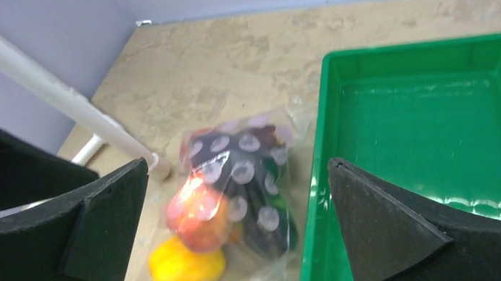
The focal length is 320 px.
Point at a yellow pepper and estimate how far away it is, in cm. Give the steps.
Location: (177, 265)
Edge pixels: (148, 258), (224, 258)
Size in the image = 224 - 148 = 76 px
Actual size ~ 9.2 cm
Depth = focal length * actual size / size in the image = 320 * 9.2 / 76 = 38.7 cm
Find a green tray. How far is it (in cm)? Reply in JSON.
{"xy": [431, 106], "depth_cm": 44.0}
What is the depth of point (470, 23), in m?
0.494
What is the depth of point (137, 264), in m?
0.478
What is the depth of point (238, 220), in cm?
34.0
